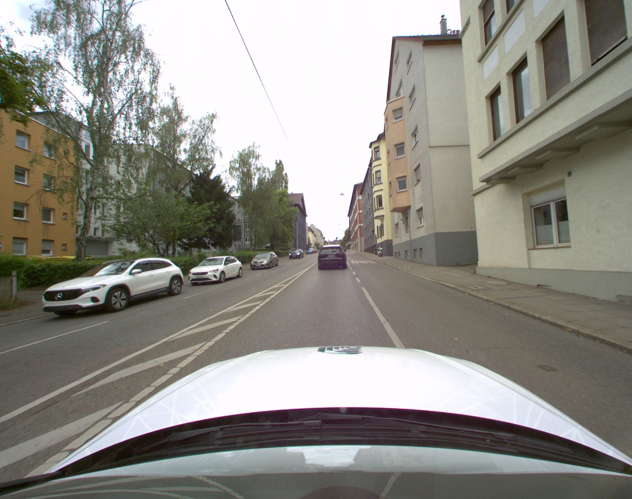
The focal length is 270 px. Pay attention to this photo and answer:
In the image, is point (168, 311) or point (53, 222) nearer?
point (168, 311)

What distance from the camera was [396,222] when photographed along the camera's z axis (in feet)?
87.5

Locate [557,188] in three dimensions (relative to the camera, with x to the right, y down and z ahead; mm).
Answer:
(7064, -1760, 7273)

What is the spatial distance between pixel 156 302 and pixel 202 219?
13.1 m

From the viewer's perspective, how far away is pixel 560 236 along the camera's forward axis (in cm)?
740

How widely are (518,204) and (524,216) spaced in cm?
50

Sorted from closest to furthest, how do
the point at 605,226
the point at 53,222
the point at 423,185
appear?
the point at 605,226 < the point at 423,185 < the point at 53,222

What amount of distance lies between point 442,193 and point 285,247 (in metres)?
46.9

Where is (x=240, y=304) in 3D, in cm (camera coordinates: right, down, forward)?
(-217, 160, 806)

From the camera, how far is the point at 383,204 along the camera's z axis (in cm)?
3424

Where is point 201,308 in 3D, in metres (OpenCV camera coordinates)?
(-3.31, 1.69, 8.09)

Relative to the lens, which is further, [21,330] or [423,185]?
[423,185]

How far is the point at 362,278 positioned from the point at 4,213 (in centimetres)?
2649

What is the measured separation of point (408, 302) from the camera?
7218mm

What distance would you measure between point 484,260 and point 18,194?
32.1m

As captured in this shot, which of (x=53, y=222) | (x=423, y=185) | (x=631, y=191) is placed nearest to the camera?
(x=631, y=191)

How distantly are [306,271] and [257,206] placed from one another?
25532mm

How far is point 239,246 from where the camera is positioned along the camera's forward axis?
5681 centimetres

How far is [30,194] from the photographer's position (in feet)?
75.0

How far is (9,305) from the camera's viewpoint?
9.80 m

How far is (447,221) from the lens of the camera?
53.5 feet

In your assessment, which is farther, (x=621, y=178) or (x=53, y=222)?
(x=53, y=222)

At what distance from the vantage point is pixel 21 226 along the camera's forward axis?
2225 centimetres
